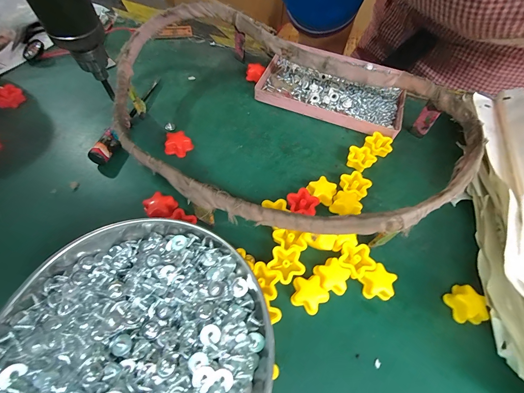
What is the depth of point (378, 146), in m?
0.26
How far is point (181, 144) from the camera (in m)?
0.24
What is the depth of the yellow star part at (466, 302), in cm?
18.5
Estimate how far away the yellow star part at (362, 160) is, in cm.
25.3
